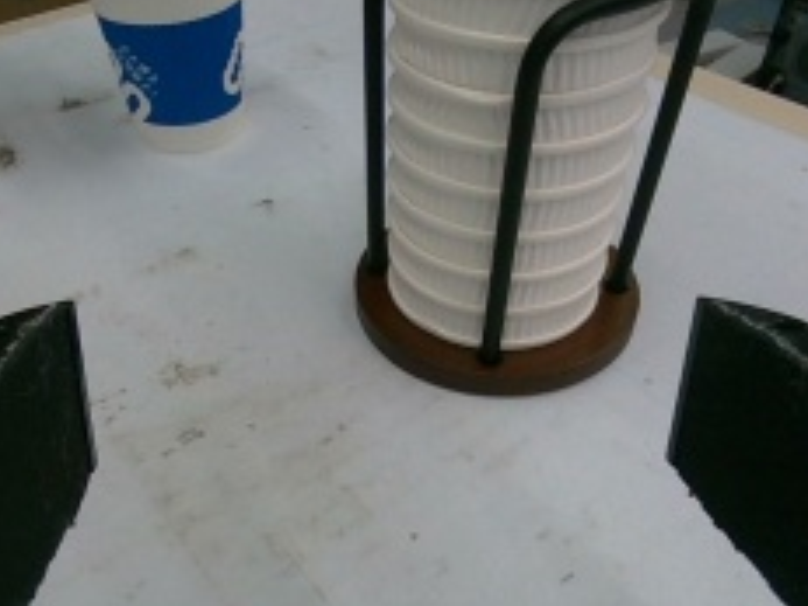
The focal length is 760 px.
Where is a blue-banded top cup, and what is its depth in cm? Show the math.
Position in the image: (169, 8)
Endpoints: (113, 57), (243, 57)
Apparent size = 243 − 113 = 130 px
Physical size ≈ 6.3 cm
Distance from the camera = focal length × physical size / apparent size = 760 × 6.3 / 130 = 36.8 cm
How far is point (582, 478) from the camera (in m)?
0.238
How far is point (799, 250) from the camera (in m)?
0.315
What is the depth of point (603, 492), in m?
0.234
